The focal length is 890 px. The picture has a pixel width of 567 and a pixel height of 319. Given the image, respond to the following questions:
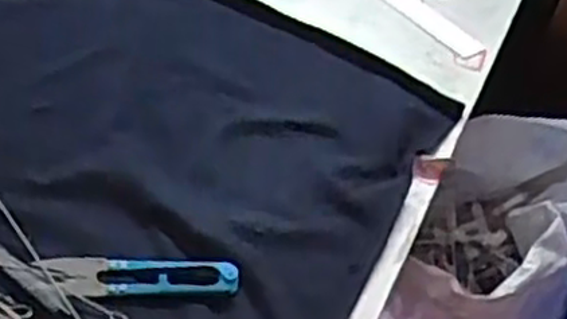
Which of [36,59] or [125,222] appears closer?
[125,222]

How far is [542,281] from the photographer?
2.652ft

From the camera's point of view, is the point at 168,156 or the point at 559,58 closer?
the point at 168,156

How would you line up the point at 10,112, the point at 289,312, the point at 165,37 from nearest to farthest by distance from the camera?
1. the point at 289,312
2. the point at 10,112
3. the point at 165,37

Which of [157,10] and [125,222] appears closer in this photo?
[125,222]

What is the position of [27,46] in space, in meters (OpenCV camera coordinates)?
(-0.196, -0.086, 0.664)

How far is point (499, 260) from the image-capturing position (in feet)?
3.054

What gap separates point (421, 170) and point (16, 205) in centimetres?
27.7

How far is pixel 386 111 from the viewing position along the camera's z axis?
675 millimetres

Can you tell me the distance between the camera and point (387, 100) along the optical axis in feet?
2.247

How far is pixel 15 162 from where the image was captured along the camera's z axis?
0.574m

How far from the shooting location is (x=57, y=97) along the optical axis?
0.631 meters

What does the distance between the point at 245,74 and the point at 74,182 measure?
174mm

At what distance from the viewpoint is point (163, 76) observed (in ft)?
2.168

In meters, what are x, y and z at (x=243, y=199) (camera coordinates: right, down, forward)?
(-0.027, 0.027, 0.590)

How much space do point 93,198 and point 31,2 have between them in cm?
22.9

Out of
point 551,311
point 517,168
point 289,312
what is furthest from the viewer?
point 517,168

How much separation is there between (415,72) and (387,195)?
15.9 centimetres

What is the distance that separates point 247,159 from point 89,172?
0.112m

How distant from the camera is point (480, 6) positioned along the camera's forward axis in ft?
2.615

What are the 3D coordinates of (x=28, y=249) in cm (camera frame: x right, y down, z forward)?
(-15.3, 5.4, 52.7)

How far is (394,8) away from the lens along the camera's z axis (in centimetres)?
79.5

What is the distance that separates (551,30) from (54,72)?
129.1 centimetres
